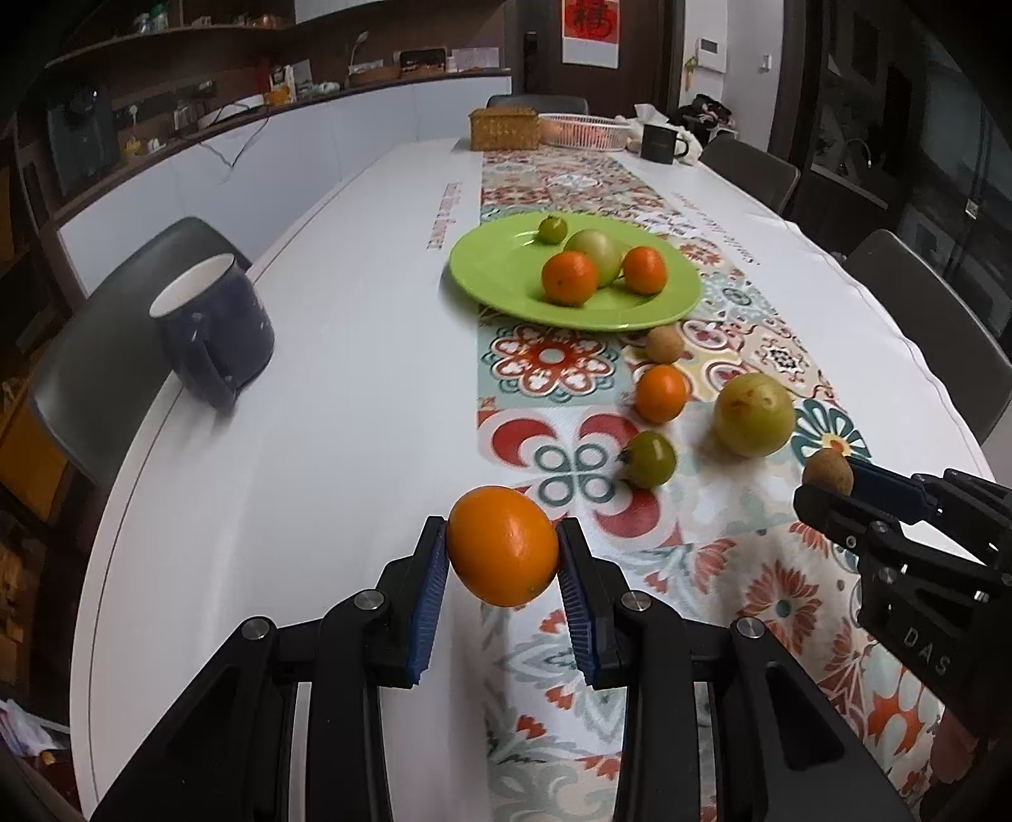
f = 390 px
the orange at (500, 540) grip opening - 2.9 cm
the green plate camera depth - 32.4 cm
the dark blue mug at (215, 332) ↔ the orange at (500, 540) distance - 23.7 cm
